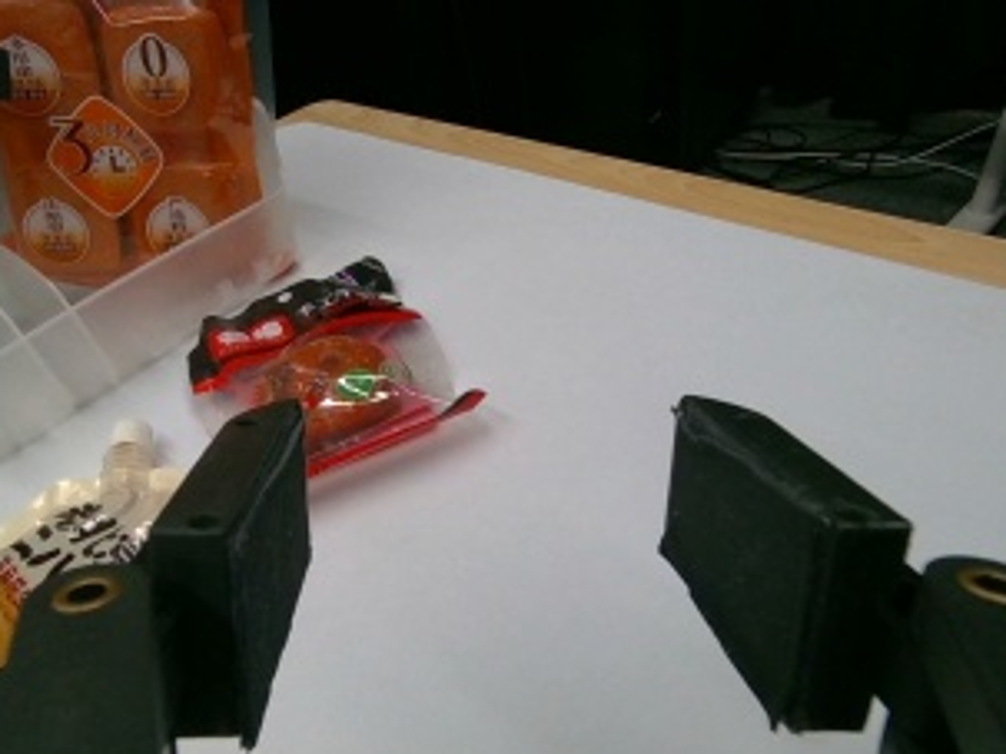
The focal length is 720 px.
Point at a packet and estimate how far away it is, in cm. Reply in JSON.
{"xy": [327, 343], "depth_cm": 33.1}
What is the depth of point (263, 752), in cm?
21.6
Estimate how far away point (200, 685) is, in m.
0.072
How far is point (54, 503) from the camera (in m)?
0.298
